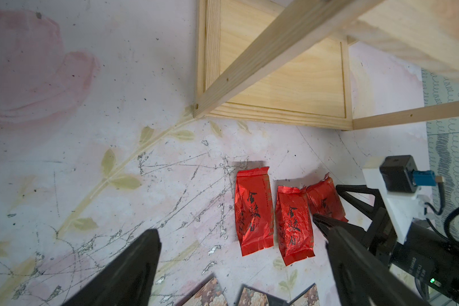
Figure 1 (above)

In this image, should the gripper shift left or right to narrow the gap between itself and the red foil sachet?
right
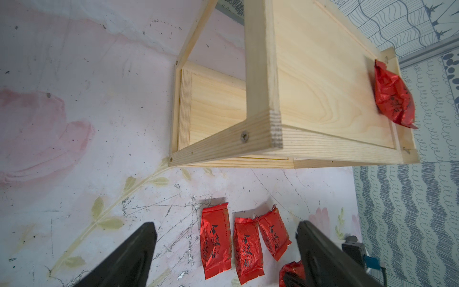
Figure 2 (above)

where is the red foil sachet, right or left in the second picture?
right
